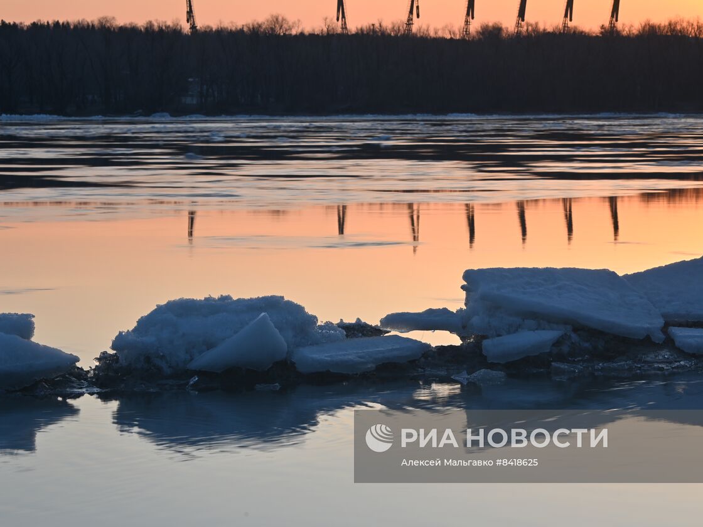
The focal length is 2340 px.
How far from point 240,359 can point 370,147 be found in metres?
50.2

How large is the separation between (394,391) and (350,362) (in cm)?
49

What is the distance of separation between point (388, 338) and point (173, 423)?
2.56m

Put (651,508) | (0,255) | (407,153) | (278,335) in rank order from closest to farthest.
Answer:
(651,508) < (278,335) < (0,255) < (407,153)

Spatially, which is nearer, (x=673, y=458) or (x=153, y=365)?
(x=673, y=458)

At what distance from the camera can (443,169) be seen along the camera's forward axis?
4377 cm

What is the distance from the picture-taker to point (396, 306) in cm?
1547

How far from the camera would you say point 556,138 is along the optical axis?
243 feet

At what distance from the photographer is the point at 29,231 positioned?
24.0 metres

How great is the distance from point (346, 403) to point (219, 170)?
3253 centimetres

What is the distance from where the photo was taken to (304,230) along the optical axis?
79.6 ft

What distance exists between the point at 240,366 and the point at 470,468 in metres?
3.18

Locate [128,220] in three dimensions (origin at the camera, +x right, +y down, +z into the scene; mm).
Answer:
(-2483, -479, 26033)

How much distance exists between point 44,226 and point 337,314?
1064cm

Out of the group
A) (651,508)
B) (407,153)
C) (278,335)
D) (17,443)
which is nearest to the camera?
(651,508)

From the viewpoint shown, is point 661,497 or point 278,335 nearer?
point 661,497

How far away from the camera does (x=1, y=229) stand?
2439 centimetres

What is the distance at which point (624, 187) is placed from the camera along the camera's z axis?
34649 millimetres

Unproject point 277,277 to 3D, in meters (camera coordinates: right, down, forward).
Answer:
(-0.56, 0.11, 17.77)

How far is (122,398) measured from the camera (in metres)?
11.4

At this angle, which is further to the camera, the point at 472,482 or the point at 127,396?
the point at 127,396

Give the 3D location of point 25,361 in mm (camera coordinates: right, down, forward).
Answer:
(-1604, 483, 11511)

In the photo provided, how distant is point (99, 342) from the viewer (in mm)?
13378
